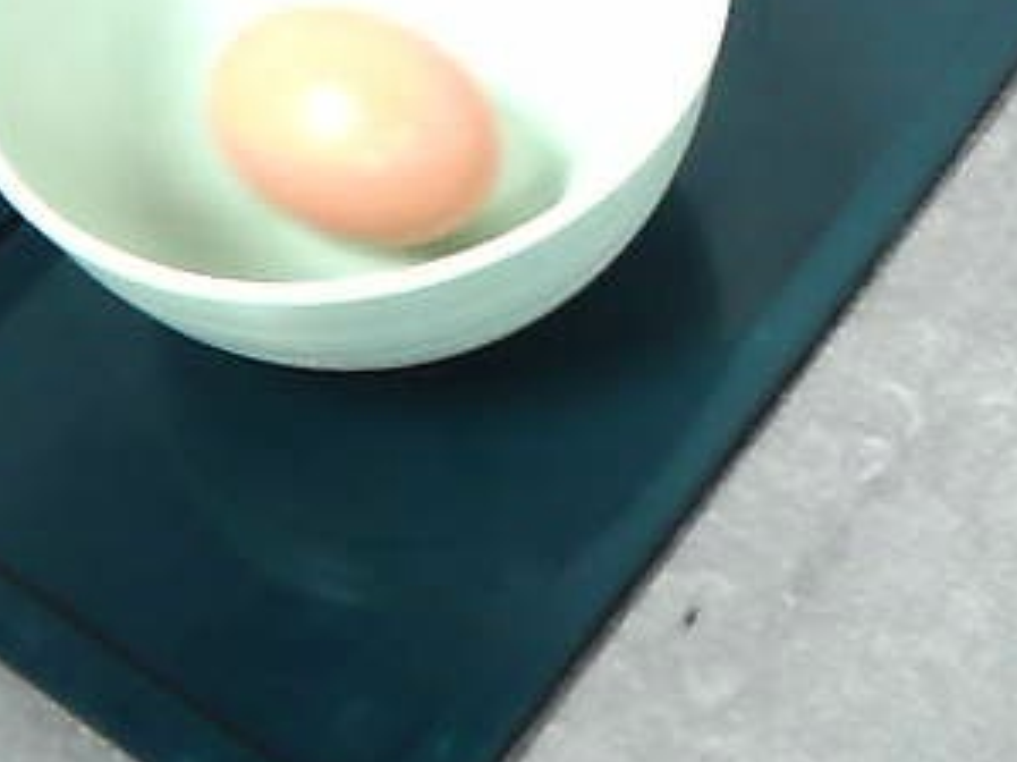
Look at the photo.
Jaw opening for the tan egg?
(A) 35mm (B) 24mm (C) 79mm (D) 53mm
D
